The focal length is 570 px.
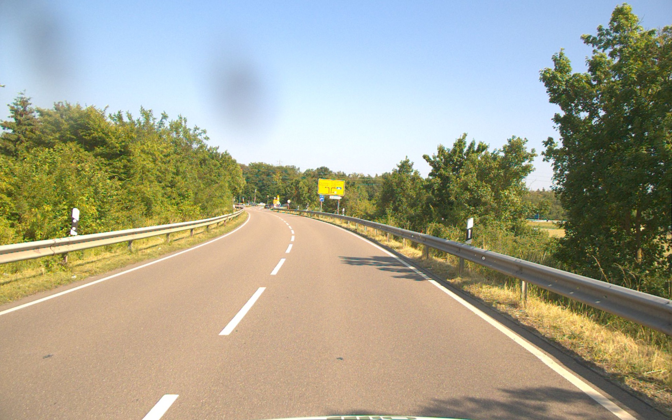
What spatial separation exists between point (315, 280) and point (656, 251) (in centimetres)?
735

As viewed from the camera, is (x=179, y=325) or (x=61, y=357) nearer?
(x=61, y=357)

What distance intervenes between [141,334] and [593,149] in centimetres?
964

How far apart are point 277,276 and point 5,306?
5.26 m

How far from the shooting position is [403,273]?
12.9m

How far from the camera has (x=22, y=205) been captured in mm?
15415

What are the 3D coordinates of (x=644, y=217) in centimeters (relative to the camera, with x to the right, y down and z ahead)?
(667, 22, 1241)

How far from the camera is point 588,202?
40.1 ft

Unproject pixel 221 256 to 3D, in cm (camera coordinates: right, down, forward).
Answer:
(-355, 139, 1675)

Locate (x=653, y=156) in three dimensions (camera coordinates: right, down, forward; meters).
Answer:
(5.41, -0.83, 9.79)

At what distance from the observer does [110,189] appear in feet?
71.0

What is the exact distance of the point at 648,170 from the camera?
9.83 meters

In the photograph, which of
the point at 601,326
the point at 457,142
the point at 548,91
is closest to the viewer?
the point at 601,326

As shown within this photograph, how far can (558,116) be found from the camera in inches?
553

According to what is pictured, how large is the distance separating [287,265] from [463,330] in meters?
7.66

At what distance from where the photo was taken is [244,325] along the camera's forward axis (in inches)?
289

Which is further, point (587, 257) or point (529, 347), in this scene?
point (587, 257)

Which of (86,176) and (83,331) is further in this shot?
(86,176)

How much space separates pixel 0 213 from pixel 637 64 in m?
14.3

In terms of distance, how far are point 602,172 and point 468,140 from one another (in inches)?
820

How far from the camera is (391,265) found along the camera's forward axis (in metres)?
14.7

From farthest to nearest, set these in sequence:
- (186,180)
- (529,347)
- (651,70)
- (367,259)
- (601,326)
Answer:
(186,180), (367,259), (651,70), (601,326), (529,347)

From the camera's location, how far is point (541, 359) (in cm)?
569
